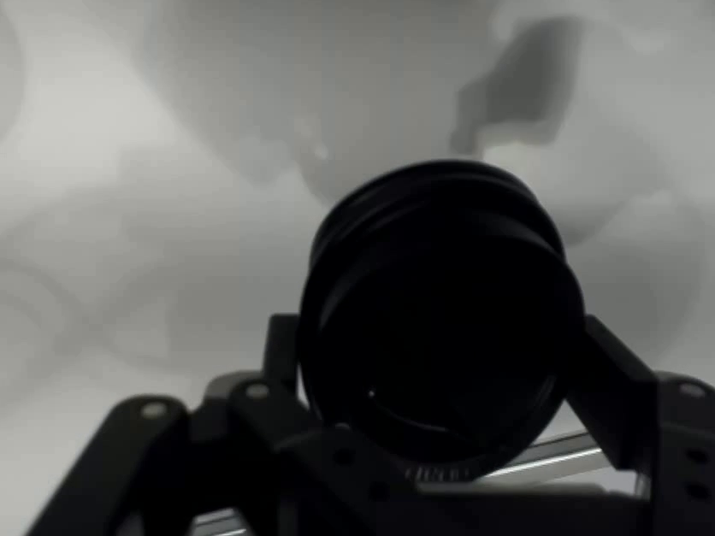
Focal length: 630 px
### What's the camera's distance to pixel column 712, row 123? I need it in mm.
Pixel column 712, row 123 sits about 252 mm away.

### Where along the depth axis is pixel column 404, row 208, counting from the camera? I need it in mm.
It's about 147 mm away.

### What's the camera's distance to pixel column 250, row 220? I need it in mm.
About 278 mm.

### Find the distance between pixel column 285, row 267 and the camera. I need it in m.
Estimated at 0.287 m.

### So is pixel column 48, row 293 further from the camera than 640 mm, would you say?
no

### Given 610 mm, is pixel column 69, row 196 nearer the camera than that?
yes

